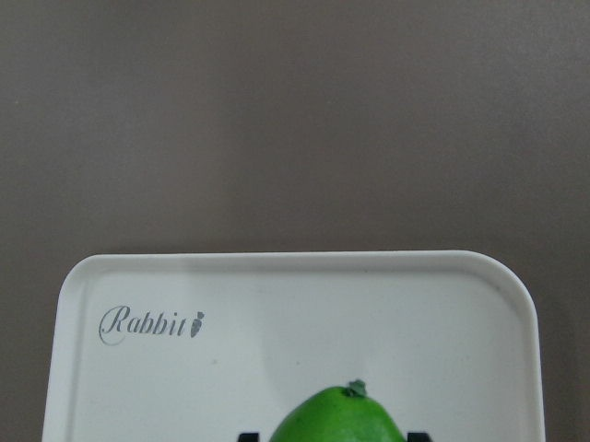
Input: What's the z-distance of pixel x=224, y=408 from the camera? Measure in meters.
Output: I'd estimate 0.26 meters.
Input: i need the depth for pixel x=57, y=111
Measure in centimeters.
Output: It's roughly 37 centimeters from the lens.
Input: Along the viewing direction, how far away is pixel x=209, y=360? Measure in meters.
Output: Estimated at 0.27 meters.
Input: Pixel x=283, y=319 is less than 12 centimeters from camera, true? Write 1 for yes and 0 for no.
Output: 0
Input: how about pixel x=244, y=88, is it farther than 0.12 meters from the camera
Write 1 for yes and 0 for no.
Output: 1
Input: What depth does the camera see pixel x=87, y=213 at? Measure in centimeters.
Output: Close to 33 centimeters.
